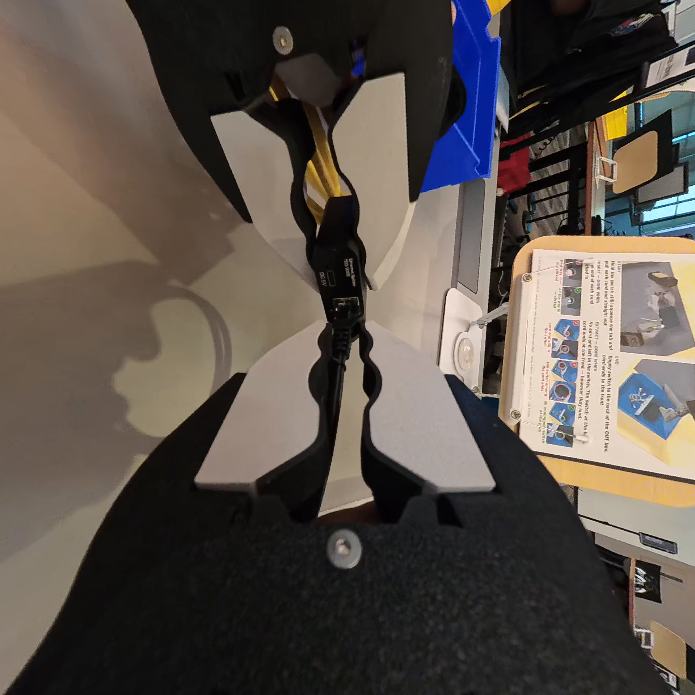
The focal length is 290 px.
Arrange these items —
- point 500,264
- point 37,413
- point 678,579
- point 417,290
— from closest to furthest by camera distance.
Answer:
point 37,413
point 417,290
point 500,264
point 678,579

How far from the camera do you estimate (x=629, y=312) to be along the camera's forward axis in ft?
1.261

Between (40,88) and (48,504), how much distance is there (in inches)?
9.67

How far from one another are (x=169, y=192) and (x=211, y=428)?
22.1cm

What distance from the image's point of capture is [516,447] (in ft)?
0.234

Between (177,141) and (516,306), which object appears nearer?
(177,141)

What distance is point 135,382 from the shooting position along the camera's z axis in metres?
0.205

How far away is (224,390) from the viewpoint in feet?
0.283

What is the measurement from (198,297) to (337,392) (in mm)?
165

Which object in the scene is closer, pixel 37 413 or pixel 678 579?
pixel 37 413

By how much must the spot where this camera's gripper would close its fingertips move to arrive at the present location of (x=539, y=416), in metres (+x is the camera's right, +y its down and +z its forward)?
(0.256, 0.102, 0.245)

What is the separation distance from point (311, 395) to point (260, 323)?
203mm

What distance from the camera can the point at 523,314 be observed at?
1.311 feet

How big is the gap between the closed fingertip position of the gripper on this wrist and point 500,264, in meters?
2.874

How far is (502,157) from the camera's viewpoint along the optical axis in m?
1.022

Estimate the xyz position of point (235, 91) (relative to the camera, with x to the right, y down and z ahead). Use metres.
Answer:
(-0.038, -0.086, 0.099)

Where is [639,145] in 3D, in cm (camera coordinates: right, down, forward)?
(200.9, -139.1, 200.7)

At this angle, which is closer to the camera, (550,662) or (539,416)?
(550,662)

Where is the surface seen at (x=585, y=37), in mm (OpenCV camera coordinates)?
(697, -906, 852)

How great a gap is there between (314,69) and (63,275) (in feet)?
0.612

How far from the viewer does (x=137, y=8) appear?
0.084 meters

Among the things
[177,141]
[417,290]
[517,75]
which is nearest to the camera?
[177,141]

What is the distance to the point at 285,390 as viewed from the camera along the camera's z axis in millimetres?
87

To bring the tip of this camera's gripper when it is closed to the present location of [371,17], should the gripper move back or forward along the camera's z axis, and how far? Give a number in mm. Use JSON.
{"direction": "back", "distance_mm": 63}

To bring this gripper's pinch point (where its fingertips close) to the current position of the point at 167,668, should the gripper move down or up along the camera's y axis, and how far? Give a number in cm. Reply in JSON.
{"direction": "down", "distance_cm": 5.2}

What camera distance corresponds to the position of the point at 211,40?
8.6 cm

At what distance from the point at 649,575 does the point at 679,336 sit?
4.454 meters
